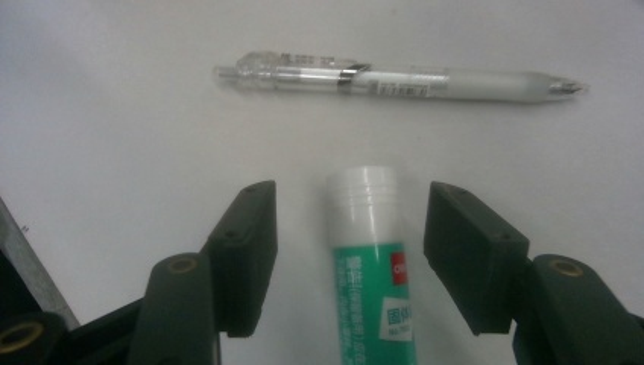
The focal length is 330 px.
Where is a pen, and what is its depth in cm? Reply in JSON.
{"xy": [266, 70], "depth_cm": 13.8}
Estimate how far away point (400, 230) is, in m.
0.110
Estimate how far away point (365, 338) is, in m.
0.101
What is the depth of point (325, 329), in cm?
12.8
